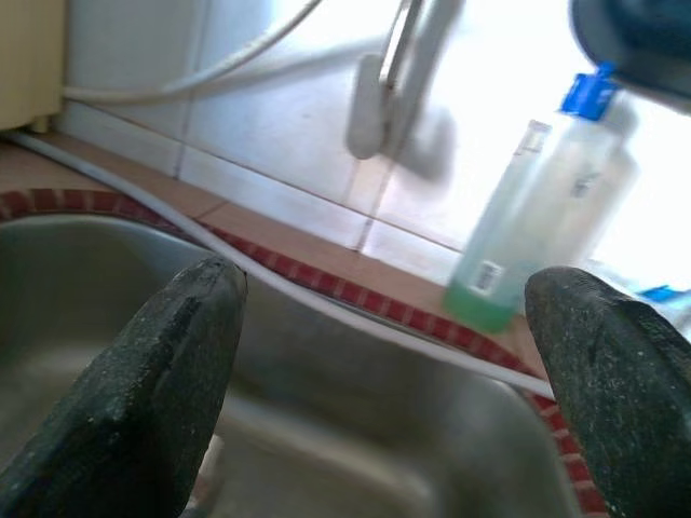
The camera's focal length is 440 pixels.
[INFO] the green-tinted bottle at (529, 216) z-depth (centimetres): 32.0
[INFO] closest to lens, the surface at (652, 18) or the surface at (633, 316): surface at (633, 316)
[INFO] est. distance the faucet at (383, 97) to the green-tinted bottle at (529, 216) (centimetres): 14.0
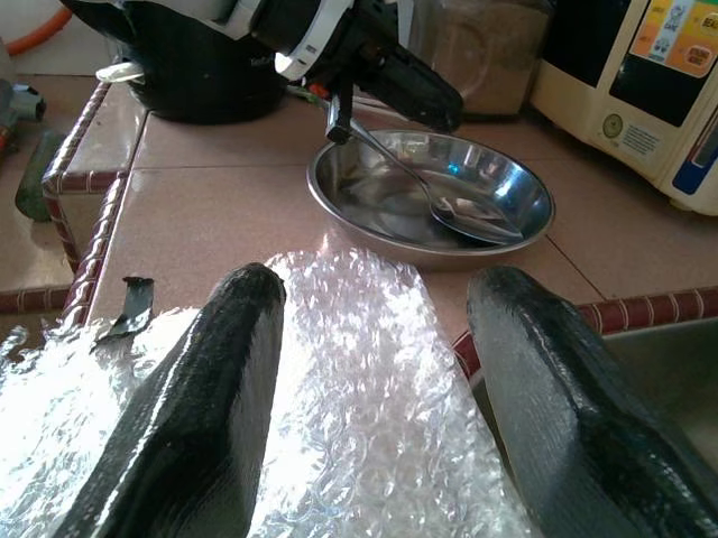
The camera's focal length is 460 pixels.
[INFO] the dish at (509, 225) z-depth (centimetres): 31.0
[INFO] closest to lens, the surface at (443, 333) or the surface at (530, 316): surface at (530, 316)
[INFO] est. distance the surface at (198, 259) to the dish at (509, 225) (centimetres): 21.0
